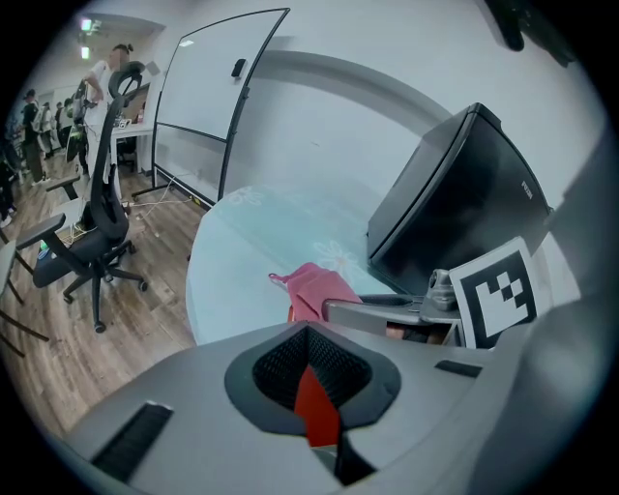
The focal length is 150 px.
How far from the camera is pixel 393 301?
15.7 centimetres

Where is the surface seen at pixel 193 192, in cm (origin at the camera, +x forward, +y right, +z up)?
(89.7, -88.0, 42.2)

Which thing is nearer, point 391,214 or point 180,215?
point 391,214

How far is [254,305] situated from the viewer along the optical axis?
19.3 centimetres

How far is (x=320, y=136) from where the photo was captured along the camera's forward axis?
750 mm

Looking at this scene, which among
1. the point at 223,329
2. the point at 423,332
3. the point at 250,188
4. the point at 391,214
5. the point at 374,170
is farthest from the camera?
the point at 374,170

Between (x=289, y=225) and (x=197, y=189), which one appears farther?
(x=197, y=189)

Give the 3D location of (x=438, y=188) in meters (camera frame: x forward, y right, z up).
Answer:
(0.220, 0.254, 0.119)

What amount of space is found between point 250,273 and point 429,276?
0.402 m

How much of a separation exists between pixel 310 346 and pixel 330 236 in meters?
0.368

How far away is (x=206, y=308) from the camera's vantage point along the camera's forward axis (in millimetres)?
157

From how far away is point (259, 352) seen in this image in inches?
2.48

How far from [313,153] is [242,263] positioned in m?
0.853

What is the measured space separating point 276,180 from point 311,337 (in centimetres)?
105.9

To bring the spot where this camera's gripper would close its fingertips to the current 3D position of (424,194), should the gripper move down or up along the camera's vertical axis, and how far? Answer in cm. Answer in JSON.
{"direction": "up", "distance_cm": 16.5}

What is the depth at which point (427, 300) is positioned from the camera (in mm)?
103

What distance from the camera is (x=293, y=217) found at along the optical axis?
0.440 metres

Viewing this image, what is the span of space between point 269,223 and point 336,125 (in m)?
0.776

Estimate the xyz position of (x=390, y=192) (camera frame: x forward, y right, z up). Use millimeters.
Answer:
(517, 319, 221)

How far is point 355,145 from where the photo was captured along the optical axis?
0.715 m

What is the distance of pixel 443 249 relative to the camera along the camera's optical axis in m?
0.261

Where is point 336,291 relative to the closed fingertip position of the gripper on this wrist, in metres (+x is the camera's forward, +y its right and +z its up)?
(0.053, 0.022, 0.004)

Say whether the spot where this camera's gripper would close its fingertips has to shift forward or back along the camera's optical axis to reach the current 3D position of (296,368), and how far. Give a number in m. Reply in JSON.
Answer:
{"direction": "back", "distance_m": 0.025}

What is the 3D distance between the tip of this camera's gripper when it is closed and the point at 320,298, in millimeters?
49

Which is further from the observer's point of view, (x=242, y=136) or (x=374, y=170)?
(x=242, y=136)

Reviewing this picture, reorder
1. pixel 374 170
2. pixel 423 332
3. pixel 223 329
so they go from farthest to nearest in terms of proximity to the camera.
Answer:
pixel 374 170, pixel 223 329, pixel 423 332

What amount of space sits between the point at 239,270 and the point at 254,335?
0.542 ft
